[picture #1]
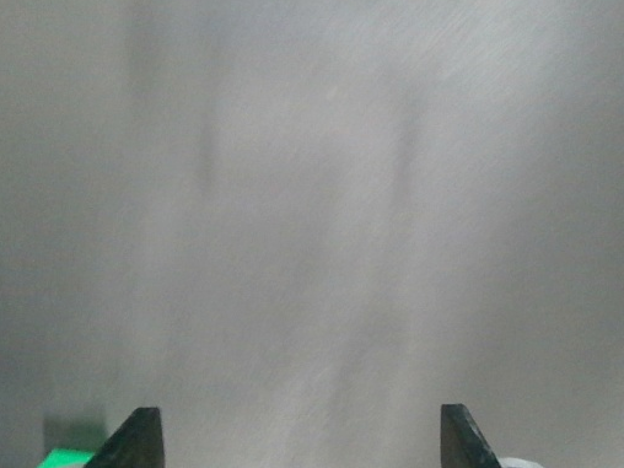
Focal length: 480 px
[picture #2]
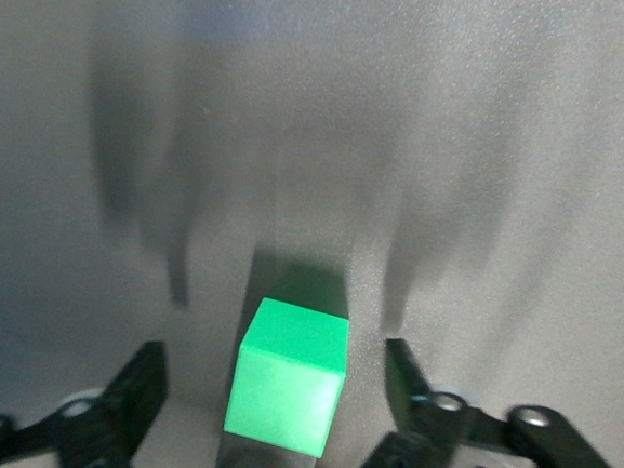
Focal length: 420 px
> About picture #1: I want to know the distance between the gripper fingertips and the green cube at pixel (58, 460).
Around 18.8 cm to the green cube at pixel (58, 460).
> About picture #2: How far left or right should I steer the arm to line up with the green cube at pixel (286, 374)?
It's 0.6 cm right.
